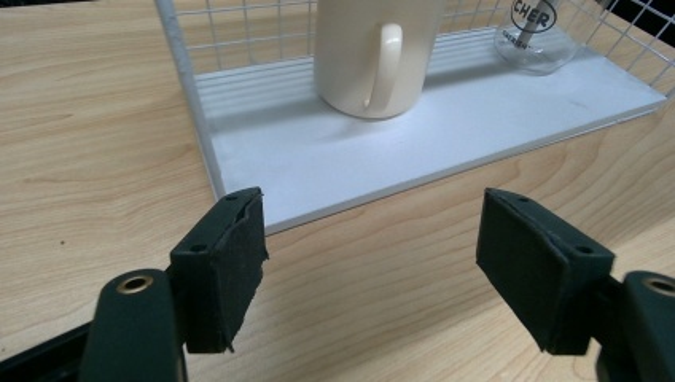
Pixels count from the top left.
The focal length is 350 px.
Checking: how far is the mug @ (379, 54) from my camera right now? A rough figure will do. About 0.18 meters
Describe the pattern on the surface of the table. Light wood grain
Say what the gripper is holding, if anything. Nothing
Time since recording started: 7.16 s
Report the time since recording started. The time since recording started is 7.16 s.
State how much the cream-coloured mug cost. I can't tell the mug's price from the photo.
